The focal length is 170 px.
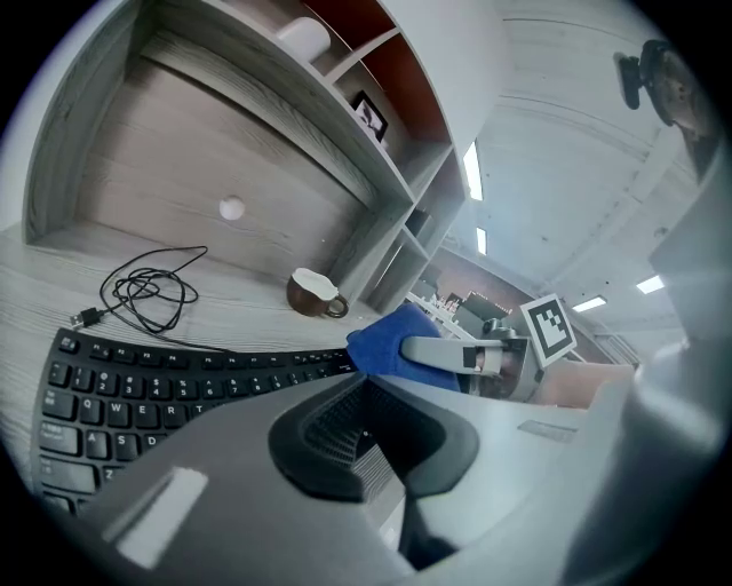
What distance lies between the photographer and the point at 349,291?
45.0 centimetres

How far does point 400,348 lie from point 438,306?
275.9cm

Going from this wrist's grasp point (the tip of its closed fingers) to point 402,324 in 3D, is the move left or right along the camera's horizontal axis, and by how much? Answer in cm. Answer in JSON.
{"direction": "right", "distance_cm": 3.5}

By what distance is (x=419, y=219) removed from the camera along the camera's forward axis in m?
0.556

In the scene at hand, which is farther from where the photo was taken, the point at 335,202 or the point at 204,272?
the point at 335,202

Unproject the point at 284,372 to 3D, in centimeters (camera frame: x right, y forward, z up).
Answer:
(-7.8, 15.0, -7.9)

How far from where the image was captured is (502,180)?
191.8 centimetres

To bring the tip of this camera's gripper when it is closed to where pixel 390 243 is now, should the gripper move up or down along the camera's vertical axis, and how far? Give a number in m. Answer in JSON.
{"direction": "up", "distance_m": 0.172}

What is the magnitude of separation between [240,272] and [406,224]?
525 millimetres

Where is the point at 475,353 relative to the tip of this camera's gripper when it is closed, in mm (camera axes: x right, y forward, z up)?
(95, 31, -5)

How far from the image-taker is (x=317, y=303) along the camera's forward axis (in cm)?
32.0

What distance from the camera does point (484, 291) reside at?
4.543 metres

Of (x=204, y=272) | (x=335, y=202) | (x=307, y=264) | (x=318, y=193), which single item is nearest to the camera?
(x=204, y=272)

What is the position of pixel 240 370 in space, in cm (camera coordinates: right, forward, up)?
(-10.6, 12.1, -6.7)

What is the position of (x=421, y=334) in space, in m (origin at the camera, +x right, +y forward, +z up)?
(0.064, 0.187, -0.049)

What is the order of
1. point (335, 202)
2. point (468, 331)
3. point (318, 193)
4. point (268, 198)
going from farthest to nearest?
point (468, 331) → point (335, 202) → point (318, 193) → point (268, 198)

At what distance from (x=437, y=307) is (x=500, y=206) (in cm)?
219.1

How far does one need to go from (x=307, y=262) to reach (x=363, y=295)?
11.60 inches

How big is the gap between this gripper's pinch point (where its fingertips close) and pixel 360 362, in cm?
7.3

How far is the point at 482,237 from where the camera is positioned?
346.5 centimetres

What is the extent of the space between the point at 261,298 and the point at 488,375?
353mm

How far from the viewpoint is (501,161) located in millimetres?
1652

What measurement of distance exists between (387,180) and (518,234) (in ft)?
12.757

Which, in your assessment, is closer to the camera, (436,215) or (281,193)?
(281,193)

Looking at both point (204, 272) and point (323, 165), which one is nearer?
point (204, 272)

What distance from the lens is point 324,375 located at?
0.589ft

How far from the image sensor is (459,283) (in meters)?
4.989
